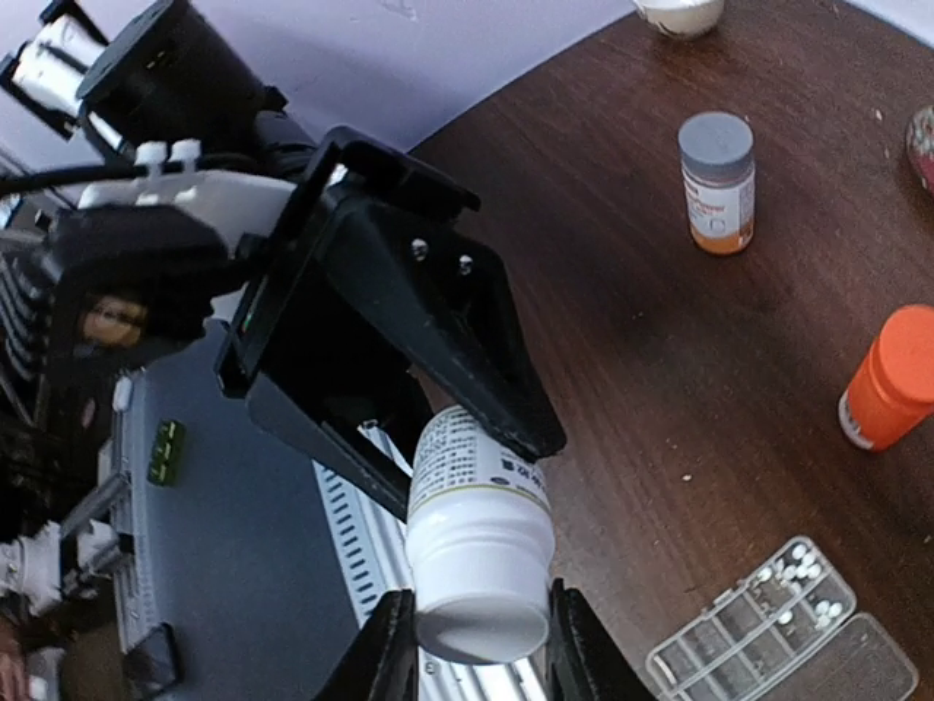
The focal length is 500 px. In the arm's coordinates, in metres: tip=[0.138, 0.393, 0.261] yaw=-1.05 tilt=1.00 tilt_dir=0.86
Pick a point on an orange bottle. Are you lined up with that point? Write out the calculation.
Orange bottle: at (886, 400)
Going straight down, the gripper lands at: (482, 612)
Gap right in the image ~ 0.150 m
Gap up in the image ~ 0.070 m
Image right, in the arm's axes = (cos(yaw), sin(yaw)) = (cos(-1.05), sin(-1.05)) = (0.498, -0.867)
Image up, in the arm's axes = (-sin(yaw), cos(yaw)) = (0.867, 0.498)
Move = gap right * image right + gap up * image up = 0.150 * (0.498, -0.867) + 0.070 * (0.867, 0.498) = (0.135, -0.095) m
New position = tip + move = (0.138, 0.393) + (0.135, -0.095) = (0.273, 0.298) m
Length of the move = sqrt(0.135**2 + (-0.095)**2) = 0.165 m
Lined up (within 0.02 m)? 0.165 >= 0.02, so no
